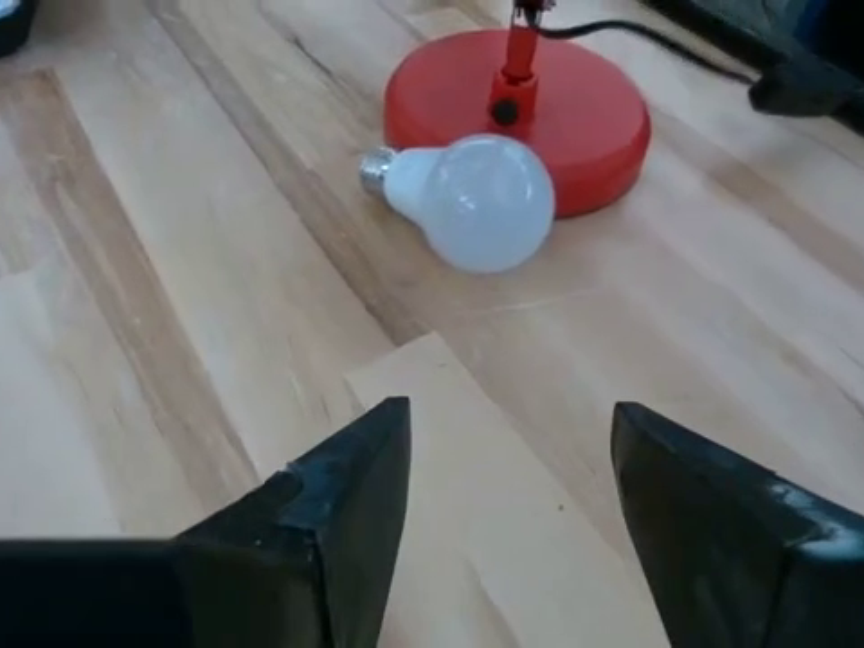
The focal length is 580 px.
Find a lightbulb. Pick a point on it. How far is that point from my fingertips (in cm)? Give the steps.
Where the fingertips would meet: at (514, 426), depth ≈ 10.9 cm
Lightbulb: at (481, 204), depth ≈ 23.5 cm
Forward = object depth - fingertip depth = 23.5 - 10.9 = 12.6 cm
Right of the fingertips ≈ -0.1 cm
Down from the fingertips ≈ -6.8 cm
Distance = √(forward² + right² + down²) = √(12.6² + (-0.1)² + (-6.8)²) = 14.3 cm
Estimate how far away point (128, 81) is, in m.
0.337
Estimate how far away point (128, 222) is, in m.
0.270
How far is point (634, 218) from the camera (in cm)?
29.8
